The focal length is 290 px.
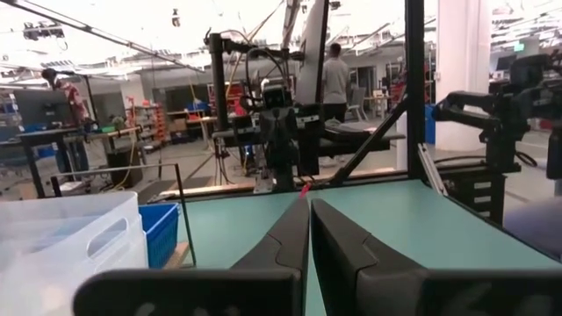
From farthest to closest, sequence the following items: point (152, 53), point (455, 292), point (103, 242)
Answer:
point (152, 53)
point (103, 242)
point (455, 292)

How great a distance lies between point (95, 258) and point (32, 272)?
0.06 meters

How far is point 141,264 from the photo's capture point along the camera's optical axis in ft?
1.07

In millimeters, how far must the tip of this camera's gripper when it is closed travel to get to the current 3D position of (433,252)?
332

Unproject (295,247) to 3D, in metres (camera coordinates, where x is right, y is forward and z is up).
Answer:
(0.003, 0.067, -0.020)

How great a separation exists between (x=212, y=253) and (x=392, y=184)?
379 mm

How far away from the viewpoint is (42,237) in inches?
12.83

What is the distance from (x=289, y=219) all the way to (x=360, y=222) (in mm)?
403

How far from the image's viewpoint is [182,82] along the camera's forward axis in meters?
4.40

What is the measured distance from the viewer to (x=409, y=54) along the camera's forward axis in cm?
69.1

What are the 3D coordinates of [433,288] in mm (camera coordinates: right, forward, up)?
(19, 35, -16)

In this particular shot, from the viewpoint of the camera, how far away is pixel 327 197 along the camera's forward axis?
562mm

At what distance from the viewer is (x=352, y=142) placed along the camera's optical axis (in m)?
0.79

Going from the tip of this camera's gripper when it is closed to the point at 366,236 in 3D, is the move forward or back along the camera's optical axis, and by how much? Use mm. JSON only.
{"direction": "back", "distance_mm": 36}

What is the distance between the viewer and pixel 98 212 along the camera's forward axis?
32.8cm

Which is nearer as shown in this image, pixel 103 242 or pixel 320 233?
pixel 320 233

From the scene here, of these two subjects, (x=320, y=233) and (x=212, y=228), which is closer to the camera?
(x=320, y=233)

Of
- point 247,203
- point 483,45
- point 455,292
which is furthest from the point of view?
point 483,45

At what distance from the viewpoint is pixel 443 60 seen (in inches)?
135.08

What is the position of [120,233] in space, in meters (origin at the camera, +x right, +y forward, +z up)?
(-0.169, 0.293, -0.076)

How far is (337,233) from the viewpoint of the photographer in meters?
0.07

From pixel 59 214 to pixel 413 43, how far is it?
0.76 metres

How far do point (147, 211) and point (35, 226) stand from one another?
0.13 m

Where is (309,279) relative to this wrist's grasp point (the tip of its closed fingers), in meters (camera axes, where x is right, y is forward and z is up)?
(0.022, 0.241, -0.128)

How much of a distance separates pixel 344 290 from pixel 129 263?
11.96 inches

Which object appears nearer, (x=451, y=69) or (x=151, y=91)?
(x=451, y=69)

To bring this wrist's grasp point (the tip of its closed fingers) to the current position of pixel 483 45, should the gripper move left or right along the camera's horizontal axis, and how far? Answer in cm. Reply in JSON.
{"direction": "right", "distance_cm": 225.7}
